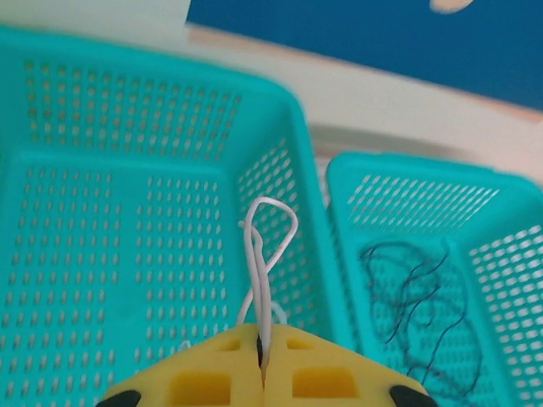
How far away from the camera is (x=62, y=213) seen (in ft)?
1.04

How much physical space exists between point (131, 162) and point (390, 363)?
0.30m

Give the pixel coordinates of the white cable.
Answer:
(259, 269)

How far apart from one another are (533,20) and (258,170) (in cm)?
25.8

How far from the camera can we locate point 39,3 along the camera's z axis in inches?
10.73

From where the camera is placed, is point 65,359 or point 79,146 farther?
point 79,146

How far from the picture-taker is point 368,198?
0.38 metres

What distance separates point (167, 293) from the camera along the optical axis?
32.2cm

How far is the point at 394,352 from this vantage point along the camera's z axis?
1.235 feet

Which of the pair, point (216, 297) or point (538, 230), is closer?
point (216, 297)

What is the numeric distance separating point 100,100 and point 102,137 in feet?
0.12

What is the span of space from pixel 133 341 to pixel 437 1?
13.64 inches

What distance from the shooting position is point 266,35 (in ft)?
1.04

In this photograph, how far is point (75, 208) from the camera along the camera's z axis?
0.33 metres

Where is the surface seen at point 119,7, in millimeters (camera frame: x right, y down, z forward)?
(-110, -142, 281)

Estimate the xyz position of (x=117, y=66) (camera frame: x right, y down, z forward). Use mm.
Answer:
(-114, -101, 288)

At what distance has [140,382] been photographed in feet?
0.22

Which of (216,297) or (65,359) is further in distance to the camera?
(216,297)
